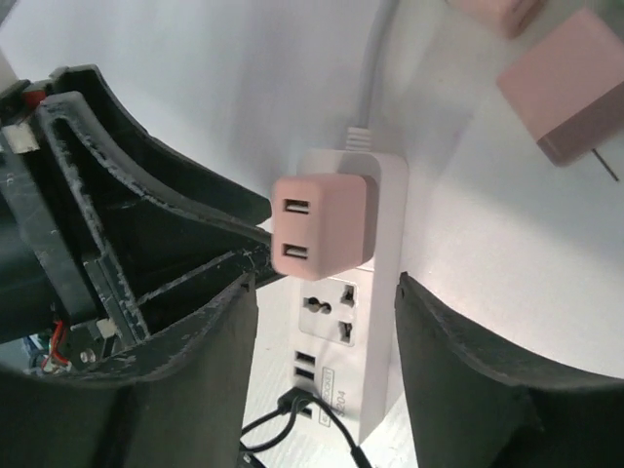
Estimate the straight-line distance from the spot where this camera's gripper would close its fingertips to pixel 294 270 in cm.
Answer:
2.3

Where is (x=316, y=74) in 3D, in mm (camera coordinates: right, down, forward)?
(3, -91, 240)

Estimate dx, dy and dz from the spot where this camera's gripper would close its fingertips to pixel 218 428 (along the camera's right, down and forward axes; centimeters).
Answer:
(-2.7, 2.8, -5.2)

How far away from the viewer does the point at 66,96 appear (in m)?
0.142

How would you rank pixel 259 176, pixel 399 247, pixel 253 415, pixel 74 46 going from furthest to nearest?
pixel 74 46 → pixel 253 415 → pixel 259 176 → pixel 399 247

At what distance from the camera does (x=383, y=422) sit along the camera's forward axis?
24.2 centimetres

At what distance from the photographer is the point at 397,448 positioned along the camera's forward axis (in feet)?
0.782

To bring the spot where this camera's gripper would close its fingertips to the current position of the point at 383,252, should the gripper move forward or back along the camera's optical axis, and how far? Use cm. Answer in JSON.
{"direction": "forward", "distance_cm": 5.4}

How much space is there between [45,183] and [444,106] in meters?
0.173

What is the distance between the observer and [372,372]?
0.712 ft

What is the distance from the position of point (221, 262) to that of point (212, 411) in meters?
0.100

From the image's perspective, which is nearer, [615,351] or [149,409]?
[149,409]

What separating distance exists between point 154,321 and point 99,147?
0.074m

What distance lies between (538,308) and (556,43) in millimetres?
113

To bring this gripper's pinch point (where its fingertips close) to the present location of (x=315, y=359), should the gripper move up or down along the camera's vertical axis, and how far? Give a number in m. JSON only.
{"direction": "down", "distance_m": 0.050}

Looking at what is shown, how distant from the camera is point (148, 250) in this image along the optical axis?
17.3cm

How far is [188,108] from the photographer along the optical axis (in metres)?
0.303

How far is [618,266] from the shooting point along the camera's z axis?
16.9 cm

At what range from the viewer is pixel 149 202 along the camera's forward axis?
162 millimetres

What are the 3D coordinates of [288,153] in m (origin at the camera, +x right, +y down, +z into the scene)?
(-0.014, -0.049, 0.258)

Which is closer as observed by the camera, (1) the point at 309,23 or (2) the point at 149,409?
(2) the point at 149,409

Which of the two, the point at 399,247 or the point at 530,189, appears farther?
the point at 399,247

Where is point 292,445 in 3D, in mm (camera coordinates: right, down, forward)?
(-13, 143, 284)

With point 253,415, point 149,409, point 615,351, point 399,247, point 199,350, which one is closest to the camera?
point 149,409

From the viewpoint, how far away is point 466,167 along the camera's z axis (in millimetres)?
200

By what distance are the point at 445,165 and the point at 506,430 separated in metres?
0.165

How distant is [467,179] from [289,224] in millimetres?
93
